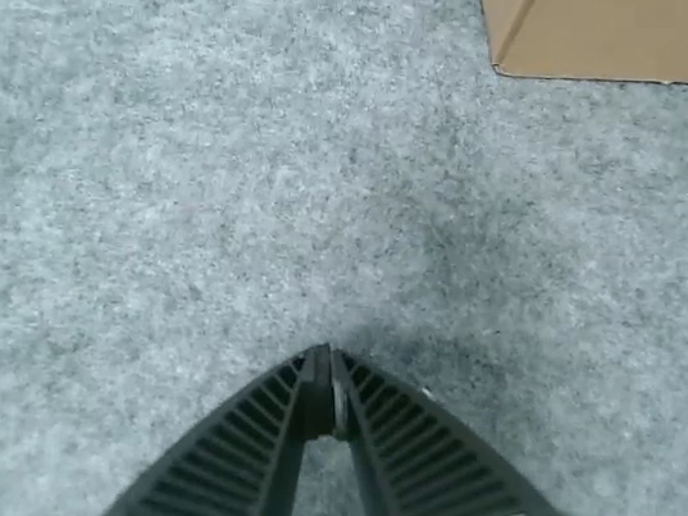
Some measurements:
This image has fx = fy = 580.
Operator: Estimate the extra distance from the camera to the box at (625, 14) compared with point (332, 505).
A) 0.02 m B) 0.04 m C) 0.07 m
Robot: B) 0.04 m
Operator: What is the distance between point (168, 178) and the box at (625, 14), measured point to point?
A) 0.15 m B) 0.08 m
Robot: A) 0.15 m
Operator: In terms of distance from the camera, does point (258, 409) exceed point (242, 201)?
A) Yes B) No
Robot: B) No
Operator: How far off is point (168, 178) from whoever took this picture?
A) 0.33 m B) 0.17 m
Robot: B) 0.17 m
